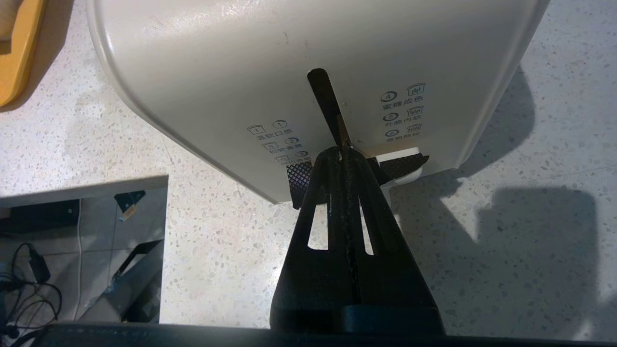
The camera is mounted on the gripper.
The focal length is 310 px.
Question: Along the viewing direction, how far away is the surface at [329, 81]?
A: 8.8 cm
B: 19.3 cm
Answer: A

Question: Figure out whether the surface at [154, 183] or the surface at [100, 248] is nearer the camera.
A: the surface at [100, 248]
B: the surface at [154, 183]
Answer: B

Question: What's the z-distance of the surface at [344, 76] from the camera?
A: 17.2 cm
B: 2.2 cm
C: 4.4 cm
D: 8.7 cm
Answer: D

